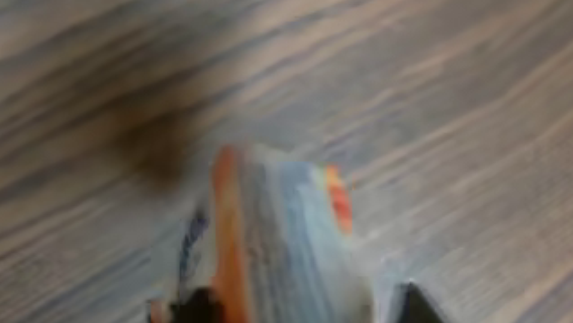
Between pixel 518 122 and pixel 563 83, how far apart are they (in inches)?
0.82

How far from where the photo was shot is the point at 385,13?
0.17 m

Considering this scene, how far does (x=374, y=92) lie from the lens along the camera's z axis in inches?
6.99

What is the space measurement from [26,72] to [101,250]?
0.177 ft

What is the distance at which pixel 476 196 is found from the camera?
0.645 ft

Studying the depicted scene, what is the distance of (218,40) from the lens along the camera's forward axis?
6.38 inches

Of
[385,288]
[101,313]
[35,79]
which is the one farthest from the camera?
[385,288]

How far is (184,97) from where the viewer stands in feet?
0.54

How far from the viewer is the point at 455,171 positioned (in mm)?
192

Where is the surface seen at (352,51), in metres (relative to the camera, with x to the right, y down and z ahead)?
(0.020, -0.033, 0.173)

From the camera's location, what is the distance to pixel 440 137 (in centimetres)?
18.7

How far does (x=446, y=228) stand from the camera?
0.20m

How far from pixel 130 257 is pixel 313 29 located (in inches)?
3.34

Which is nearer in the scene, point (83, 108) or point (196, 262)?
point (83, 108)

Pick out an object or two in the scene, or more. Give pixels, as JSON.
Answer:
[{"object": "orange-edged packet", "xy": [293, 264]}]

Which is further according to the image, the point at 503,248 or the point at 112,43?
the point at 503,248

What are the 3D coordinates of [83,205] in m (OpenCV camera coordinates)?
(-0.057, 0.012, 0.165)

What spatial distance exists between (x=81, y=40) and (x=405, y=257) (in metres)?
0.12
